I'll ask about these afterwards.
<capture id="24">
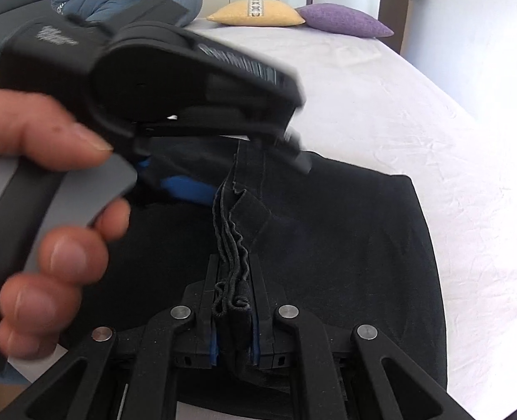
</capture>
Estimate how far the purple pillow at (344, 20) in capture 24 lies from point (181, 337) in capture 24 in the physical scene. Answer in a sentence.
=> The direct distance between point (181, 337) in capture 24 and the purple pillow at (344, 20) in capture 24 works out to 1.177 m.
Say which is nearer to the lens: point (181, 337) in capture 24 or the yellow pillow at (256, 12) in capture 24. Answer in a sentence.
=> Of point (181, 337) in capture 24 and the yellow pillow at (256, 12) in capture 24, the camera is closer to point (181, 337) in capture 24.
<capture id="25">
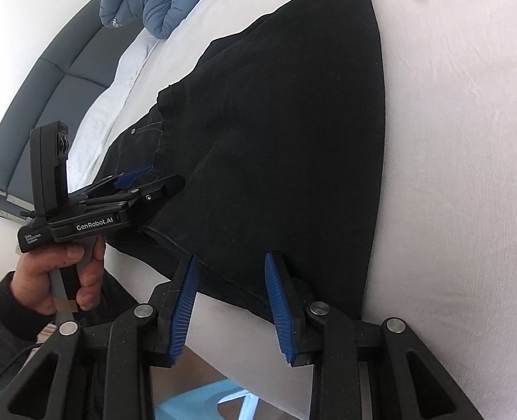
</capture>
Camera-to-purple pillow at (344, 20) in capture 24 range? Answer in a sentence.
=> The purple pillow at (344, 20) in capture 24 is at a depth of 0.822 m.
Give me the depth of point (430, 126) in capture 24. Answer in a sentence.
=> Point (430, 126) in capture 24 sits 0.339 m from the camera.
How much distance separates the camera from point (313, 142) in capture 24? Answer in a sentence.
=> The range from the camera to point (313, 142) in capture 24 is 0.288 m.
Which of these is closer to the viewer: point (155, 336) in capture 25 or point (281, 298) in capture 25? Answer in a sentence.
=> Comparing point (155, 336) in capture 25 with point (281, 298) in capture 25, the nearer to the camera is point (155, 336) in capture 25.
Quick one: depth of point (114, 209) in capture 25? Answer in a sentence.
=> Along the camera's viewing axis, point (114, 209) in capture 25 is 0.153 m out.
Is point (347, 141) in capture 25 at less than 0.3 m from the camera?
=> yes
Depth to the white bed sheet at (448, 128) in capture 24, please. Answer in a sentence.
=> The photo places the white bed sheet at (448, 128) in capture 24 at a depth of 0.342 m.
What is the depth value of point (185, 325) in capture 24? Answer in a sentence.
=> The camera is separated from point (185, 325) in capture 24 by 0.079 m.
